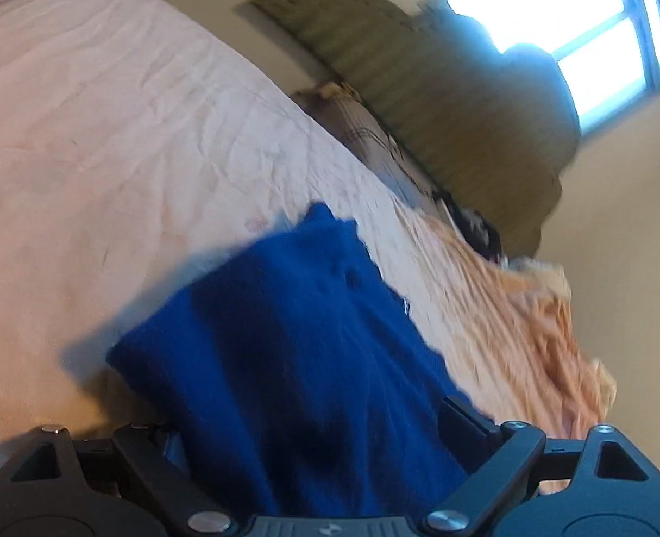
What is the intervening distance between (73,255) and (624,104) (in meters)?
2.32

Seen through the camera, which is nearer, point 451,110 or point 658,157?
point 451,110

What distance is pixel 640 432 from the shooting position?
156.9 centimetres

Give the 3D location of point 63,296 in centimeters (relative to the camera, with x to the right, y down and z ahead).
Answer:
(-9.0, 0.8, 11.7)

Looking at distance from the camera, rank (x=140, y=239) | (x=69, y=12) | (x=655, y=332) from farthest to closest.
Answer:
1. (x=655, y=332)
2. (x=69, y=12)
3. (x=140, y=239)

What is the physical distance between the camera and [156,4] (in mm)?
332

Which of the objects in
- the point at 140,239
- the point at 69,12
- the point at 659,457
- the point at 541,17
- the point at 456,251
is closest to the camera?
the point at 140,239

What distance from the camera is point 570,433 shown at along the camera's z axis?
2.441 ft

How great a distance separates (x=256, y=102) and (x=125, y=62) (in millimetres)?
172

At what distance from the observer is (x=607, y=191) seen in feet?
6.50

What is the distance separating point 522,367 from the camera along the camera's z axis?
70.9 cm

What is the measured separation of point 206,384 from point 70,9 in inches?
11.23

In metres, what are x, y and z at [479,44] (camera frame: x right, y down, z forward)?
(0.537, -0.824, 1.251)

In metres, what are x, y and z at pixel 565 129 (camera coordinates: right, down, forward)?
(1.084, -0.669, 1.591)

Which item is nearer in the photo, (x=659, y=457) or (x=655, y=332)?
(x=659, y=457)

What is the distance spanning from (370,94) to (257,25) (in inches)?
18.02

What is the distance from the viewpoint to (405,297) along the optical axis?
40.3cm

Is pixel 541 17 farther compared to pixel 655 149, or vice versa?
pixel 655 149

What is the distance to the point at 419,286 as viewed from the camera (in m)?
0.46

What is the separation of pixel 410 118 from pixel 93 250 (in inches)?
57.90

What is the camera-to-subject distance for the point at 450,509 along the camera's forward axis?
0.06 m

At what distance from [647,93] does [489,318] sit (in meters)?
1.92

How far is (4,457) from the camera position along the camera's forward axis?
0.237 ft
